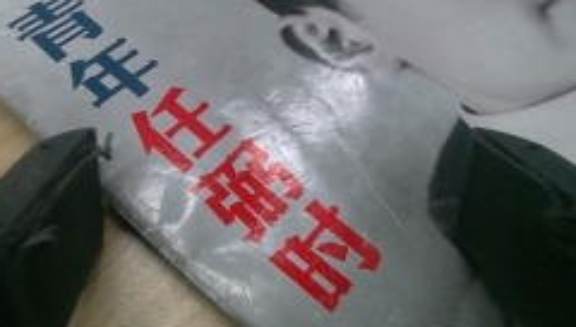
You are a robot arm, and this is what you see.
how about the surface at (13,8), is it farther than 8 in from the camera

No

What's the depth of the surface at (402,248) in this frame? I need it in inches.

3.7 in

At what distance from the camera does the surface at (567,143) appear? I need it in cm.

10.7 cm

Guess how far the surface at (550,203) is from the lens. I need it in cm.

7.3 cm

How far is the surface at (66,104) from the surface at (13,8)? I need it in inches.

1.4 in

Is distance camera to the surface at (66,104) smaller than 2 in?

No

